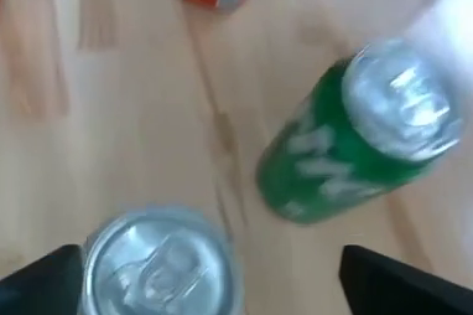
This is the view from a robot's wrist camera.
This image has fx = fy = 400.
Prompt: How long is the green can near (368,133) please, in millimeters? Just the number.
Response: 122

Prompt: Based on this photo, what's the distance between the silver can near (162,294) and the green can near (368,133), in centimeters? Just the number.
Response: 10.5

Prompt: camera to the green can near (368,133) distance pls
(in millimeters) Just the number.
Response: 164

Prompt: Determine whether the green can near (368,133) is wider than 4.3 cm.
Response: yep

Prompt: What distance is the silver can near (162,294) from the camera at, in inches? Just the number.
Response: 5.5

